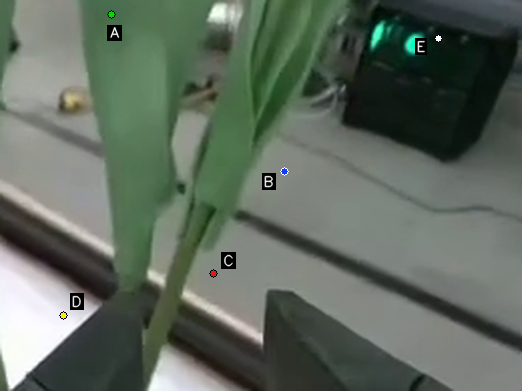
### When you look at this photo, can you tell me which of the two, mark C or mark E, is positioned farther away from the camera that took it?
mark E

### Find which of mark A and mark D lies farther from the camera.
mark D

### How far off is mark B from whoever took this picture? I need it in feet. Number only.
7.5

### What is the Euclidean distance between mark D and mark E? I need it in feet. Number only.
7.7

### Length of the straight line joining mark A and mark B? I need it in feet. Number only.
7.1

